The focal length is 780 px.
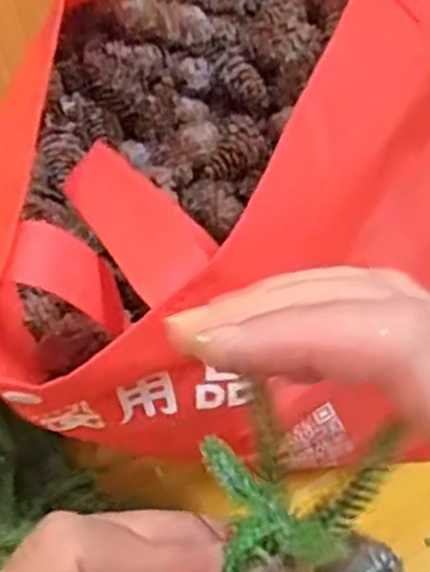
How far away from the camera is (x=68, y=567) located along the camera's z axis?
154 mm

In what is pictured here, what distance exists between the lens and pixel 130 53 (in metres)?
0.474

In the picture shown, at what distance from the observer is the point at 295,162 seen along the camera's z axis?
279 mm

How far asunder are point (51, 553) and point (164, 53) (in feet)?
1.227

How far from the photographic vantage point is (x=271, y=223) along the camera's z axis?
0.265m

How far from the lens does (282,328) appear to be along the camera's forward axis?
0.504 feet

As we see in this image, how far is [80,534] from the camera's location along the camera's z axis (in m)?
0.159

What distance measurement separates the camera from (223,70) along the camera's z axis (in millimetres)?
473

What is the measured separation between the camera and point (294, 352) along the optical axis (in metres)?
0.152

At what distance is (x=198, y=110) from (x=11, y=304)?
0.257 meters

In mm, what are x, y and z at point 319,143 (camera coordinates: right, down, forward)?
(38, -49, 289)

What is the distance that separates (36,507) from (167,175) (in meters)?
0.194

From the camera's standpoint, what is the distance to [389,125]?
12.91 inches

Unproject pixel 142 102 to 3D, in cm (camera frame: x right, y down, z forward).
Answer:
(-3.8, -9.9, 47.1)

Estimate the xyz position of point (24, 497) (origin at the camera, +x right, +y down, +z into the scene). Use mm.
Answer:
(-106, 118, 432)
